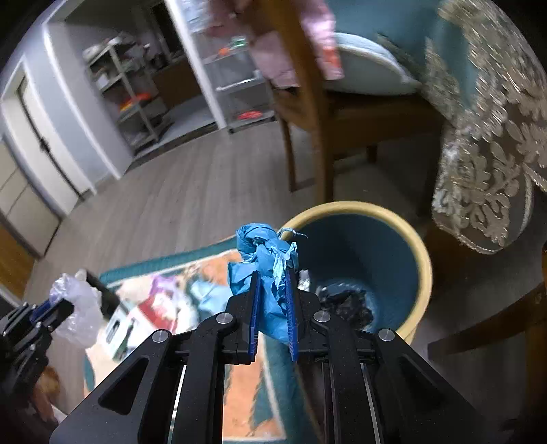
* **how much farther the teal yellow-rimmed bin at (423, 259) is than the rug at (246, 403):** 4.0 centimeters.
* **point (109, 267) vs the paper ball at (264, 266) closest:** The paper ball at (264, 266).
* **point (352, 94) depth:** 29.9 centimeters.
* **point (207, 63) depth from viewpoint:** 98.0 centimeters.
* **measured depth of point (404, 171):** 73.3 centimeters.
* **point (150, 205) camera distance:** 105.5 centimeters.
